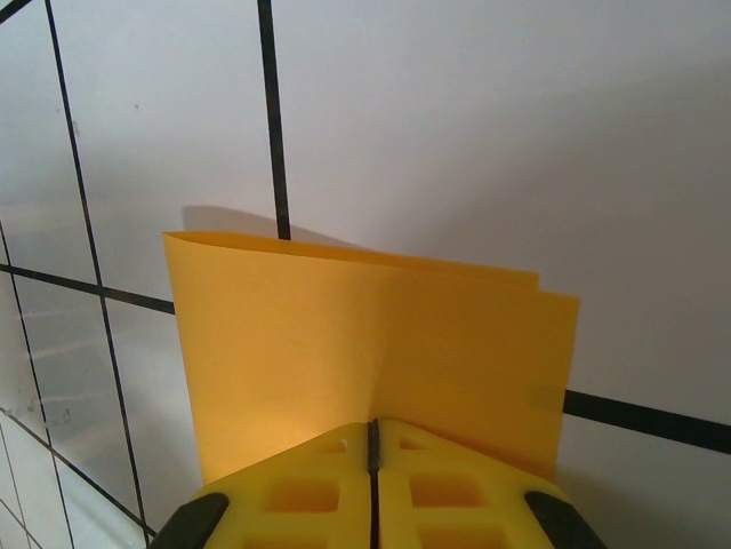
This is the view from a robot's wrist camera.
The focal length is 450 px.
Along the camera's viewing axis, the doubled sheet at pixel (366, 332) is 3.5 in out.
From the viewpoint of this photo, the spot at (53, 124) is 6.2 in away.
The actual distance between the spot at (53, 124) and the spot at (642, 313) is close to 7.4 in.
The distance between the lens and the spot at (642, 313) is 2.4 in.
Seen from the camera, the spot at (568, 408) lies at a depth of 2.7 in.
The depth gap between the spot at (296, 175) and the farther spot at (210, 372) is 1.2 in.
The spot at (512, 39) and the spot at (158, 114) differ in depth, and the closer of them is the spot at (512, 39).
